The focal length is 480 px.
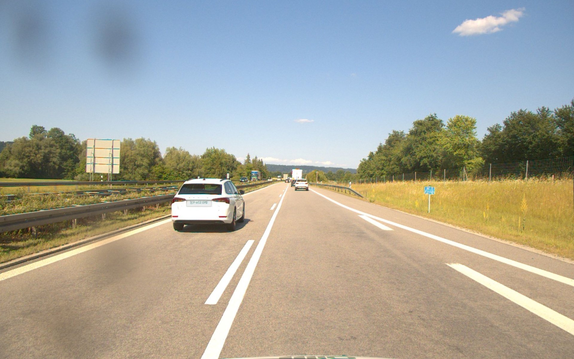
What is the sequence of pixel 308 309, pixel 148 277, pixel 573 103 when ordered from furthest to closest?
pixel 573 103 > pixel 148 277 > pixel 308 309

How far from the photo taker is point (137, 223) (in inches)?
598

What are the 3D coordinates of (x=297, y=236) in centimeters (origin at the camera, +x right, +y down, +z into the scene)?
(16, 152, 1276)

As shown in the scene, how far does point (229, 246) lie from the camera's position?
10946 millimetres

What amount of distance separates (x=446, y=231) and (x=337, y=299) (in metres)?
9.44

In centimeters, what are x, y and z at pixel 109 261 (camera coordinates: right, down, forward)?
(-337, 149, 893)

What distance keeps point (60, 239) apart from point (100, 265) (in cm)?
280

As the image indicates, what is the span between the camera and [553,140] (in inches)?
2255

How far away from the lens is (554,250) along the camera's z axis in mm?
10726

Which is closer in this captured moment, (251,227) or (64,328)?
(64,328)

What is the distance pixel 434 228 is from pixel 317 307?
1054 centimetres

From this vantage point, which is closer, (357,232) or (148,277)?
(148,277)

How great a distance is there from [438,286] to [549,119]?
60.9 meters

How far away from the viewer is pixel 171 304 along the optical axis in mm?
5864

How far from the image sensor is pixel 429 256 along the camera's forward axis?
9.78 m

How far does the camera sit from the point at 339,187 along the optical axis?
57.9m

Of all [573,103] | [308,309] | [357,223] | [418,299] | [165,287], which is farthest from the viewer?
[573,103]

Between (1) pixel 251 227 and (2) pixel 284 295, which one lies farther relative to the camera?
(1) pixel 251 227

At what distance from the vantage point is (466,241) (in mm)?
12096

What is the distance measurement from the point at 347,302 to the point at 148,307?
95.4 inches

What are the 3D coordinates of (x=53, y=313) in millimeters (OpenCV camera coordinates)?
(-2709, 1481, 5489)

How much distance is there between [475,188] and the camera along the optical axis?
101ft

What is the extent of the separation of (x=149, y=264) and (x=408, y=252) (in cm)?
527
